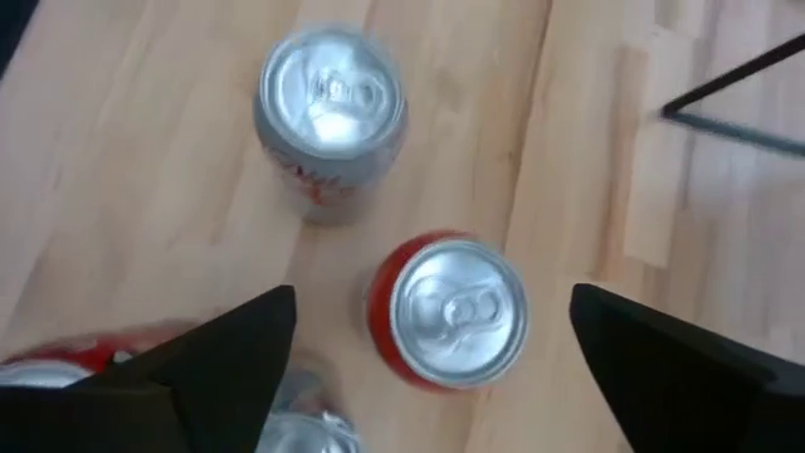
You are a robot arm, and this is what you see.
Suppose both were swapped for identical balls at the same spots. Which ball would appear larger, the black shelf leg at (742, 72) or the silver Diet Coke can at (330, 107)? the silver Diet Coke can
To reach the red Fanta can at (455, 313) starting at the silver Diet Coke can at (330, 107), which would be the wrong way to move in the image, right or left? left
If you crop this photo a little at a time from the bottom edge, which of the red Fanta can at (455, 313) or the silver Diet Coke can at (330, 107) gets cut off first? the red Fanta can
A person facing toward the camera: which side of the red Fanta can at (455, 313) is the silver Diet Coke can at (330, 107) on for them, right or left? right
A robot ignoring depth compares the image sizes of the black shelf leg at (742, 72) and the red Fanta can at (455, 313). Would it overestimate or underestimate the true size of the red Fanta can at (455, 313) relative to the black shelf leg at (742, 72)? overestimate
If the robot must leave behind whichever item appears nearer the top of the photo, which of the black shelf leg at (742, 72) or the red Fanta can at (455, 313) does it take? the red Fanta can
